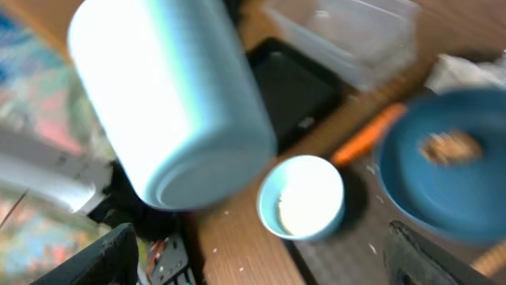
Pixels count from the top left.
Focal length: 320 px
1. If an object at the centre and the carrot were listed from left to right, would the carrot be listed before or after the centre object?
after
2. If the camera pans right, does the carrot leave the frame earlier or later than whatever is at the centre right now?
later
